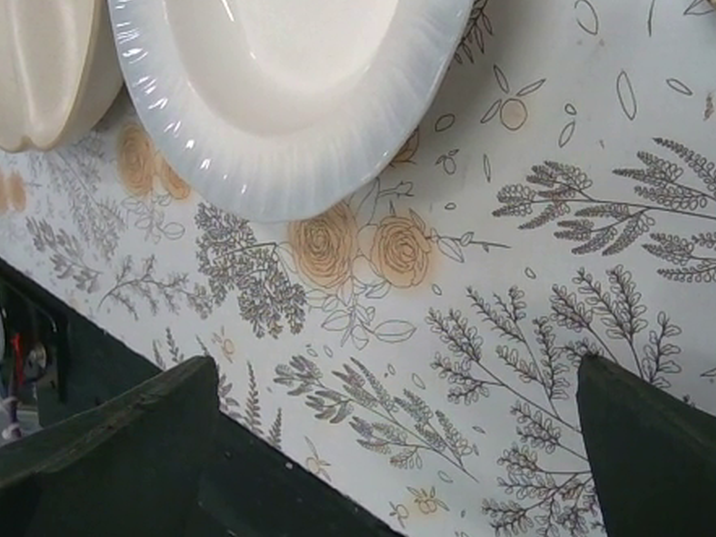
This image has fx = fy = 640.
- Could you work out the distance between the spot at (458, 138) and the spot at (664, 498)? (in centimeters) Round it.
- 14 centimetres
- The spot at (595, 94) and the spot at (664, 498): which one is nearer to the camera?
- the spot at (664, 498)
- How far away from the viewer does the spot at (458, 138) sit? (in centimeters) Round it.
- 21 centimetres
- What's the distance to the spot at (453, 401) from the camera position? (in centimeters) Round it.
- 22 centimetres
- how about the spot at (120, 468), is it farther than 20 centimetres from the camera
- no
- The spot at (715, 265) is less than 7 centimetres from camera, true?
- no
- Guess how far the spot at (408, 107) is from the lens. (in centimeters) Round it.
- 17 centimetres
